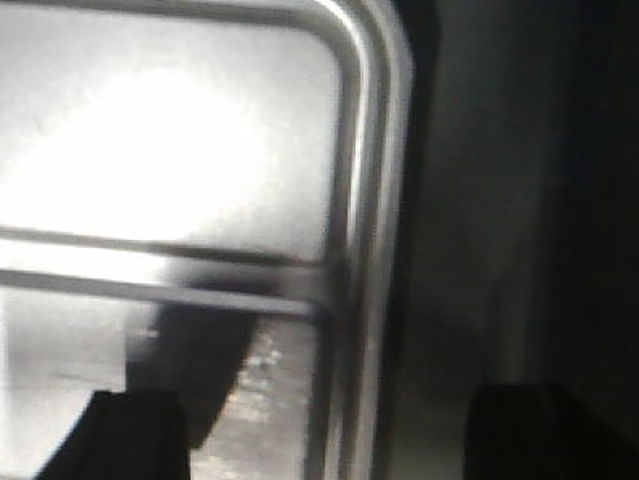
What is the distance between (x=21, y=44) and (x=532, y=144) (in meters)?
0.07

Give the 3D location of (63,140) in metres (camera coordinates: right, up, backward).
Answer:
(-0.038, 0.015, -0.117)

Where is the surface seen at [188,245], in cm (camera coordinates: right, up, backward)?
(-2.0, -0.1, -12.0)

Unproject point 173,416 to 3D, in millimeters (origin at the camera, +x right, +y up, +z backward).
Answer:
(-19, -23, -105)

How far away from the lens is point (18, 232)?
0.12 m

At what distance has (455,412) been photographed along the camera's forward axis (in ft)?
0.42

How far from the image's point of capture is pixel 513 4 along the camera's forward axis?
0.11 m

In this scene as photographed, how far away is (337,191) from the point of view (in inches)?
4.57

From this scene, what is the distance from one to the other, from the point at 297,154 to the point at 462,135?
0.02 metres

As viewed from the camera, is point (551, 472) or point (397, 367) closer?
point (551, 472)

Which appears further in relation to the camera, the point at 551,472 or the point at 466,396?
the point at 466,396

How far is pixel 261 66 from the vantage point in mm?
111

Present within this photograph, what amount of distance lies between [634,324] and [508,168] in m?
0.03

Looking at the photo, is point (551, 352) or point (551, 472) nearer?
point (551, 472)

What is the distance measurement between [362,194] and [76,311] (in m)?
0.05

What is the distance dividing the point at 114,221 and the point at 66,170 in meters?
0.01

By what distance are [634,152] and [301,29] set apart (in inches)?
1.97

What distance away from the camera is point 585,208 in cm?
11.7

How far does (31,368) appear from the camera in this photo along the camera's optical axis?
12.8 cm

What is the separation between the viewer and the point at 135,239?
0.394 feet

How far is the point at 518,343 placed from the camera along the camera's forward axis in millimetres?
124
